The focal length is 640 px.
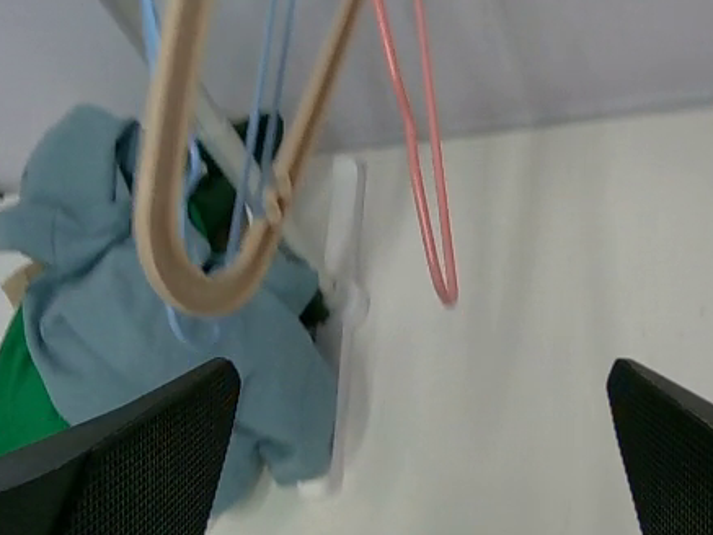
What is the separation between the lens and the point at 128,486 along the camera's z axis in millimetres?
100

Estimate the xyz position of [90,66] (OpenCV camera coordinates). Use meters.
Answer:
(-0.292, -0.223, 0.750)

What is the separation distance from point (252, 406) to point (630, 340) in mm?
307

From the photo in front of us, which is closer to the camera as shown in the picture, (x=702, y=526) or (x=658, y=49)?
(x=702, y=526)

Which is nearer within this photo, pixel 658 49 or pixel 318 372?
pixel 318 372

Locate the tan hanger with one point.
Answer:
[160,209]

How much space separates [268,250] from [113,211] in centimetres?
33.2

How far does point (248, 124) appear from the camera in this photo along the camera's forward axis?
69.8cm

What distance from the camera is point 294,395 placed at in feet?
1.619

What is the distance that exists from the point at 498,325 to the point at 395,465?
0.496ft

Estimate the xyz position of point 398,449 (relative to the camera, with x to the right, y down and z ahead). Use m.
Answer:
(0.036, 0.153, 0.531)

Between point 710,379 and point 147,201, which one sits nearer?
point 147,201

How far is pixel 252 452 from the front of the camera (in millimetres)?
525

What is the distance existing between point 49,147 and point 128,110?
207mm

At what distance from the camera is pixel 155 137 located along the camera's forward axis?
23.0 centimetres

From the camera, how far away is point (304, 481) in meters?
0.523

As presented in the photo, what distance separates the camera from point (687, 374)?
47.0 centimetres

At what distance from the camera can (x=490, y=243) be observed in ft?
2.003
